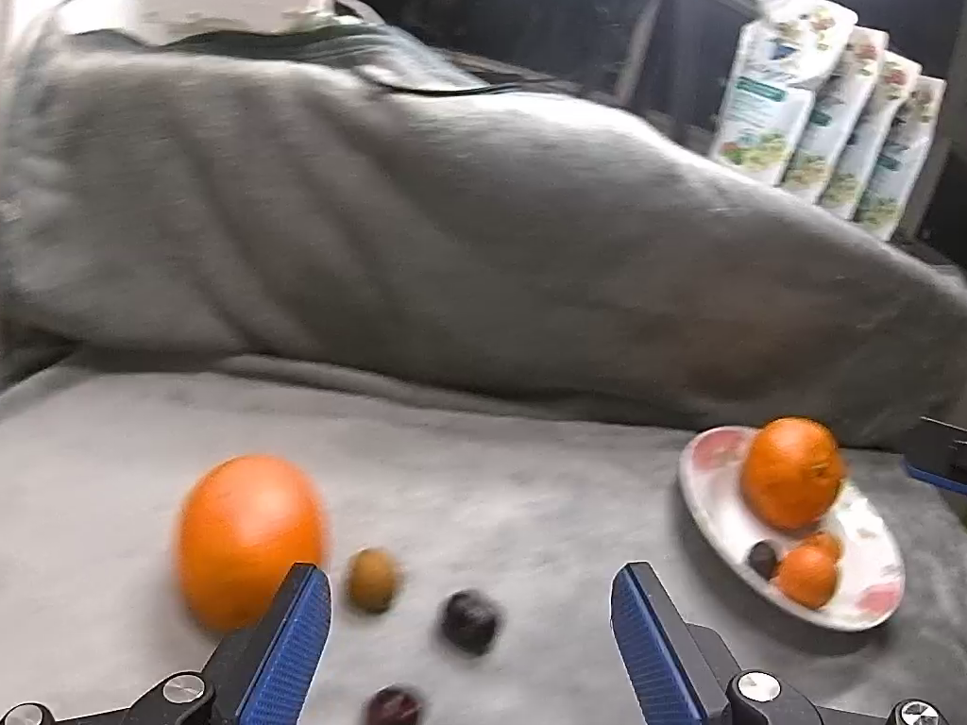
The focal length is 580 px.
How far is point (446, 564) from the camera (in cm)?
27.7
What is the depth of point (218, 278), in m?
0.314
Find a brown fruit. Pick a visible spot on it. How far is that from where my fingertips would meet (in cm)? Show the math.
Where the fingertips would meet: pixel (470, 574), depth ≈ 13.1 cm
Brown fruit: pixel (372, 578), depth ≈ 23.9 cm
Ahead = object depth − fingertip depth = 23.9 − 13.1 = 10.8 cm
Right of the fingertips ≈ -4.2 cm
Down from the fingertips ≈ 3.1 cm
Straight-line distance = √(ahead² + right² + down²) = √(10.8² + (-4.2)² + 3.1²) = 12.0 cm
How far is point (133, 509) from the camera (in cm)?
24.8
